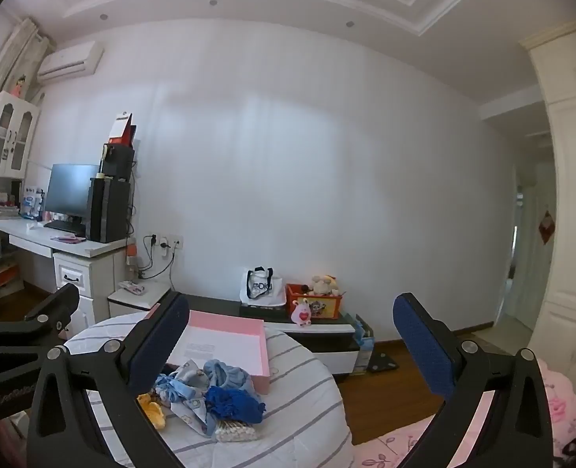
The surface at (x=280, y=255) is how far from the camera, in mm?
1637 mm
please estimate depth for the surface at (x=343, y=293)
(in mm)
1737 mm
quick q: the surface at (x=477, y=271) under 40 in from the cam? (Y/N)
N
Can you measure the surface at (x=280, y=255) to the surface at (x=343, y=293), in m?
0.554 m
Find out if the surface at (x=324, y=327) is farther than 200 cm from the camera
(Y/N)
N
